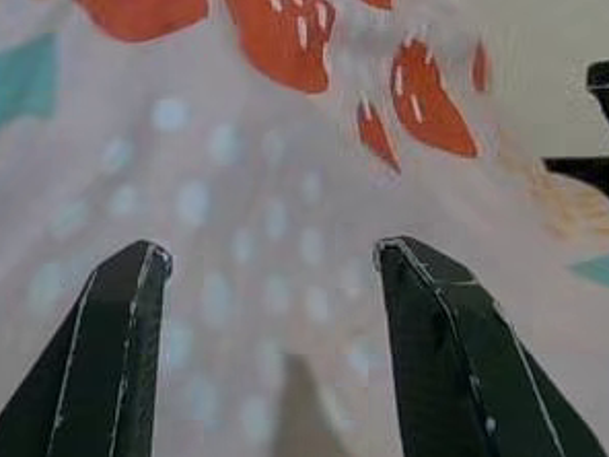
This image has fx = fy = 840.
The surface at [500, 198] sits 23.8 cm from the camera.
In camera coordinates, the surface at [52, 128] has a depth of 13.2 cm.
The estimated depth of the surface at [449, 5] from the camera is 27.8 cm.
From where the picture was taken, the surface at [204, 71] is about 15.7 cm away.
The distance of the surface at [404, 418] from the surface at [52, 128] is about 7.1 cm.
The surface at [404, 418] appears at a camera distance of 10.3 cm.
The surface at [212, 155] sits 14.9 cm from the camera.
